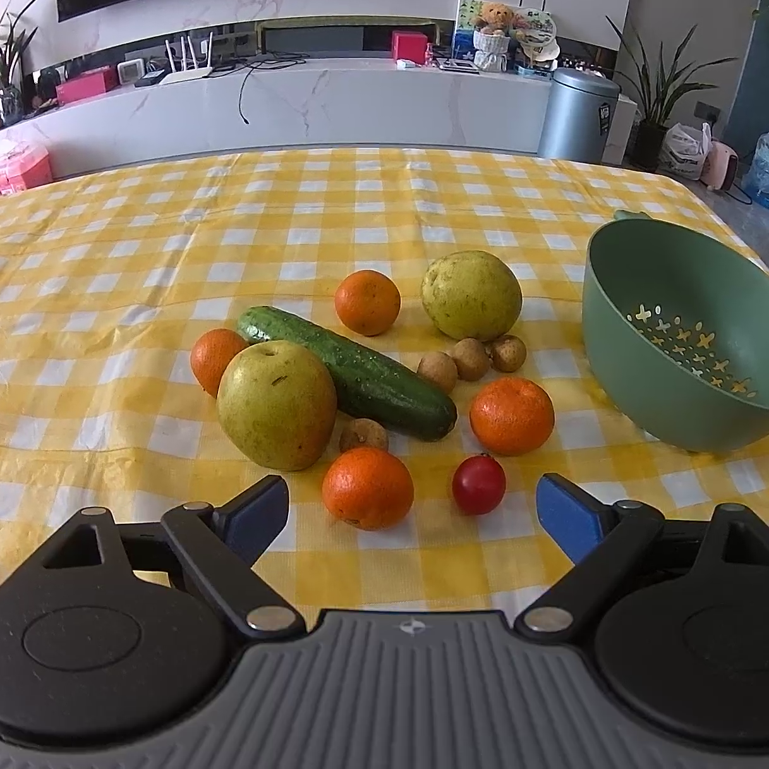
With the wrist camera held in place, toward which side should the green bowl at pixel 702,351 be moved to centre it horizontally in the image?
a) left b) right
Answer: a
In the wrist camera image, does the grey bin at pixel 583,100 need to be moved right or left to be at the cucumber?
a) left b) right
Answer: a
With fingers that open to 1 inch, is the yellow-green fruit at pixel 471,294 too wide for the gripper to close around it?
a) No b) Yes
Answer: b
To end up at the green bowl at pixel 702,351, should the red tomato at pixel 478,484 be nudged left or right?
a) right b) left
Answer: a
